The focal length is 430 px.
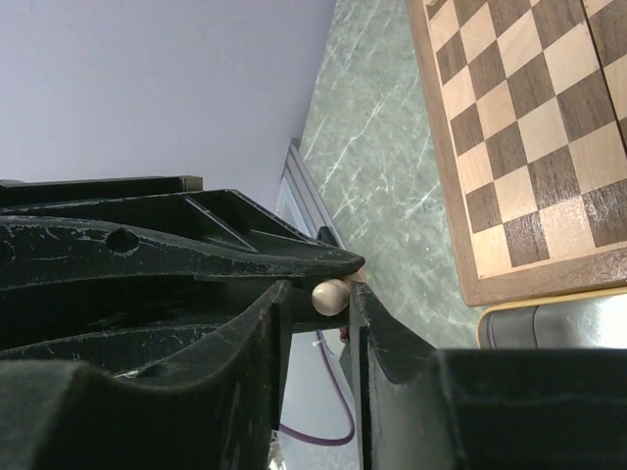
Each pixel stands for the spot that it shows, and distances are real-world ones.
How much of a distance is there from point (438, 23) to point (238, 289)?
292mm

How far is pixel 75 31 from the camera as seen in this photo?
532mm

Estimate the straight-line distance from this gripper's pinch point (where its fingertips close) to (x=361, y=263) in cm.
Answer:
1.6

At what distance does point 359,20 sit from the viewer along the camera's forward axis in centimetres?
50.7

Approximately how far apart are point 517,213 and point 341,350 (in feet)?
1.197

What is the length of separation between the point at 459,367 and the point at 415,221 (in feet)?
1.286

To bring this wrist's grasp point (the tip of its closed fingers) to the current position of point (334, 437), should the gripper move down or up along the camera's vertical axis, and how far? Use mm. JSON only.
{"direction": "down", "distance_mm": 249}

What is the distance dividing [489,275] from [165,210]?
0.735ft

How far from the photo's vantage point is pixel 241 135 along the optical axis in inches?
27.34

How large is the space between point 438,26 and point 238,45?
341 millimetres

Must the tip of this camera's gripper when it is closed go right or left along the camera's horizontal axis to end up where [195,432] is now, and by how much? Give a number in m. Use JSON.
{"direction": "left", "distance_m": 0.019}

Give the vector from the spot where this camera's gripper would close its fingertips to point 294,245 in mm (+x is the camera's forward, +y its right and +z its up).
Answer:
(16, -10, 14)

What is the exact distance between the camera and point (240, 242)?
159 mm

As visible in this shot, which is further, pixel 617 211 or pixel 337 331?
pixel 337 331

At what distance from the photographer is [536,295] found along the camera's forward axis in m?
0.257

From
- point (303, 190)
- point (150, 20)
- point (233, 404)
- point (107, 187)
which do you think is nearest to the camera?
point (233, 404)

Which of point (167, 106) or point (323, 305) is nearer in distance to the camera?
point (323, 305)

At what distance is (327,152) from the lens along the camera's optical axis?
0.604 meters

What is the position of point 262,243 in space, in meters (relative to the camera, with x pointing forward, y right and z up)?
(0.165, -0.020, -0.003)

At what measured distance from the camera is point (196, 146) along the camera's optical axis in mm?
686

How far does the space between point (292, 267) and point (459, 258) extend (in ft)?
0.695

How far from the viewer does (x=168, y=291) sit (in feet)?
0.525

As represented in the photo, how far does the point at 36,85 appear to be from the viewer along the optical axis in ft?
1.850

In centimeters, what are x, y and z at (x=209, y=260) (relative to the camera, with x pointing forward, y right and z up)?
(14.4, -3.5, -0.9)

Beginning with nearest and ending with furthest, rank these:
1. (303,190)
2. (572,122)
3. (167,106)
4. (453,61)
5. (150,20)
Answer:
1. (572,122)
2. (453,61)
3. (150,20)
4. (167,106)
5. (303,190)

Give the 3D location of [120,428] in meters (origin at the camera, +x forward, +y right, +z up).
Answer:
(0.043, -0.019, -0.019)

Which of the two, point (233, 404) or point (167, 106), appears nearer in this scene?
point (233, 404)
